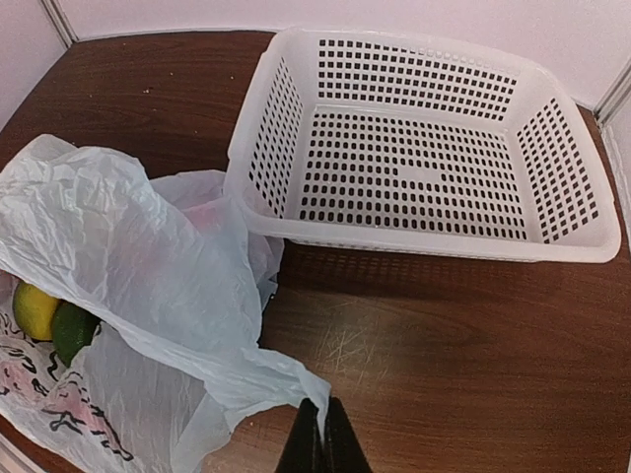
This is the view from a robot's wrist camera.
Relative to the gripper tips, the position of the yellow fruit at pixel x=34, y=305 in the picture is higher.
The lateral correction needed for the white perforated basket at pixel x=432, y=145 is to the right.
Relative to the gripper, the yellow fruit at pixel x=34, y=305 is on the left.
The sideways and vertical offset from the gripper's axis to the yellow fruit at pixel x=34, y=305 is 29 cm to the left and 8 cm down.
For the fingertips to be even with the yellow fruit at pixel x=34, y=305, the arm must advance 13 cm.
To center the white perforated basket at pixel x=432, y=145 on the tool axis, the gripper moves 13 cm to the right and 3 cm up.
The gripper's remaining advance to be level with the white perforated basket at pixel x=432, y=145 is 33 cm.
